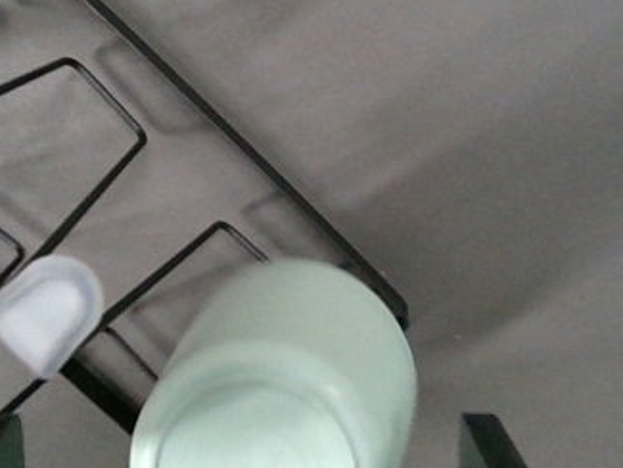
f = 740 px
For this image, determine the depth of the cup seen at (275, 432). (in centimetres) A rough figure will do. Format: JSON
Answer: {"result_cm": 18}
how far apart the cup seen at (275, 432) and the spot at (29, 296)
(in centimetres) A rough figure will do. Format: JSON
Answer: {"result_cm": 6}
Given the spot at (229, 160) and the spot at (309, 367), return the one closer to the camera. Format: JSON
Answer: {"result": "spot at (309, 367)"}
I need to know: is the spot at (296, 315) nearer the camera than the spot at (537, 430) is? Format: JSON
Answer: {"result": true}
